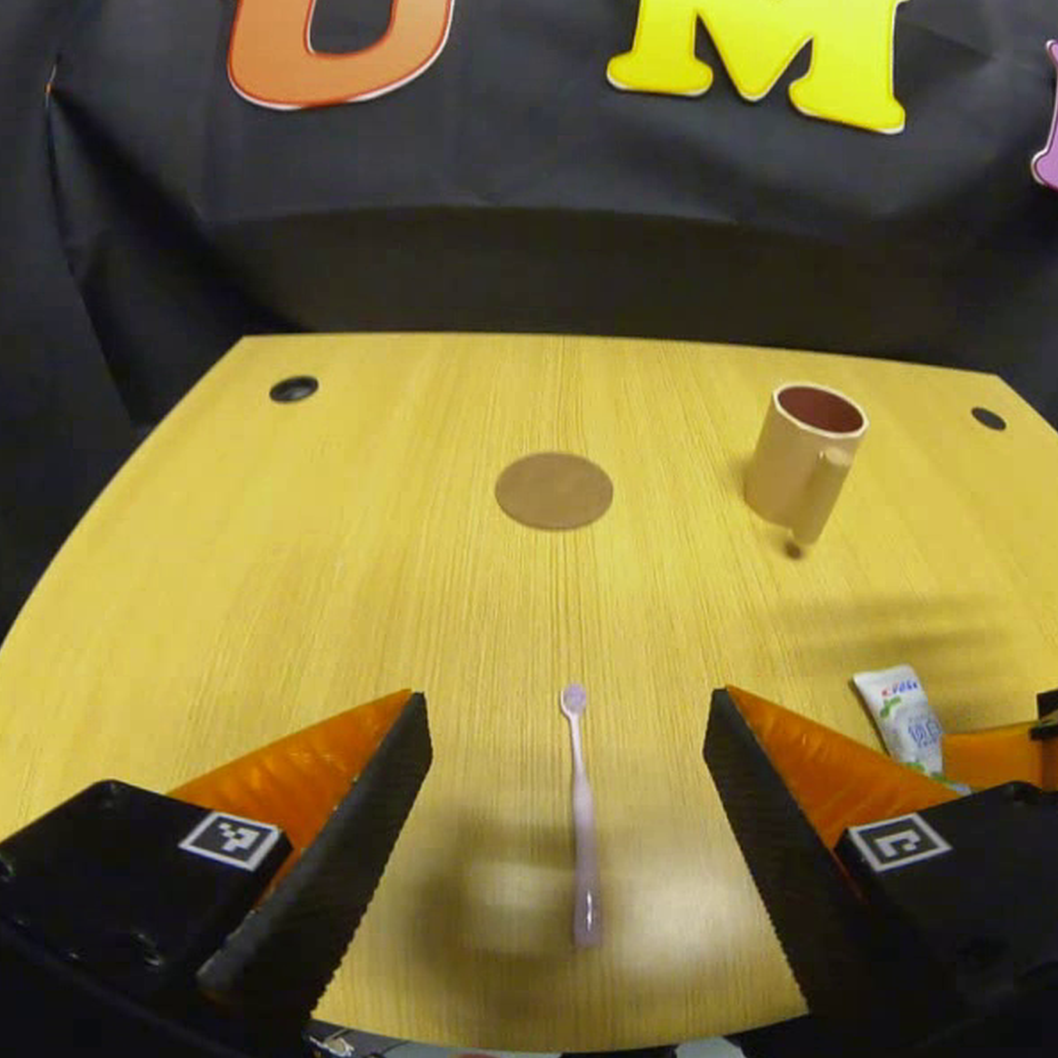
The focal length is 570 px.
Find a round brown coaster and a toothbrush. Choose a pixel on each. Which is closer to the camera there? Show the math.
Round brown coaster: pixel (558, 492), depth ≈ 43.8 cm
Toothbrush: pixel (574, 691), depth ≈ 30.0 cm
Depths: 30.0 < 43.8
Closer to the camera: toothbrush
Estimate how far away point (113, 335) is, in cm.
61.2
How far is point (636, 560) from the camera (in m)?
0.389
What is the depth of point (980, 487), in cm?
48.2
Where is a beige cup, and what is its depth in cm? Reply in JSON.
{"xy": [788, 447], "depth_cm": 38.9}
